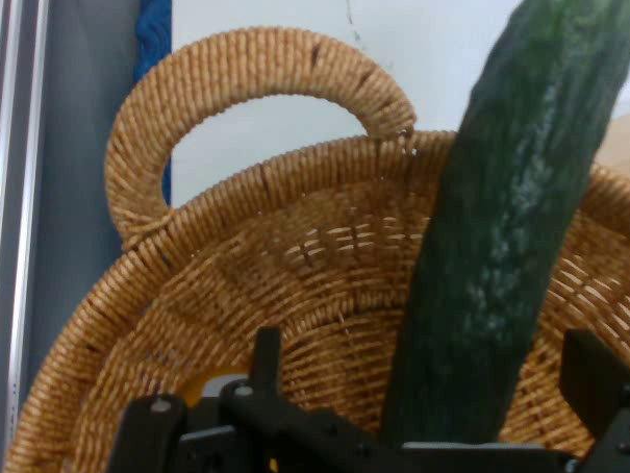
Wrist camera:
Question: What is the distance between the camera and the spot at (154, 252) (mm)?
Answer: That's 226 mm.

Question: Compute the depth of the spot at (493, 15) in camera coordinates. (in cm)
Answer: About 32.8 cm.

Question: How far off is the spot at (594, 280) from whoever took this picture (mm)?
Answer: Its depth is about 234 mm.

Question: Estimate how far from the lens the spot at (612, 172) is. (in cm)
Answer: It's roughly 20.1 cm from the lens.

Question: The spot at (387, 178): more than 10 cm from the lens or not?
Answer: yes

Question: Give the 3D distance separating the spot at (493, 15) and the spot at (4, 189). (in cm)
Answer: It comes to 30.6 cm.

